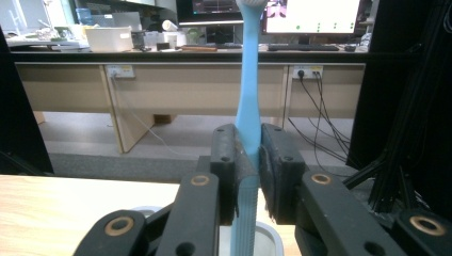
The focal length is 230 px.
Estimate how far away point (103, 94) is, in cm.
156.5
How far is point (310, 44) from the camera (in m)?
1.60
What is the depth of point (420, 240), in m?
0.05
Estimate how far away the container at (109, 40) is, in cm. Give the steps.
True span ≈ 25.6 cm
Opposite edges: (88, 40), (131, 39)
Span in pixels = √((131 - 88)² + (40 - 39)²) = 43 px
Depth = focal length × true span / span in pixels = 230 × 25.6 / 43 = 136.9 cm
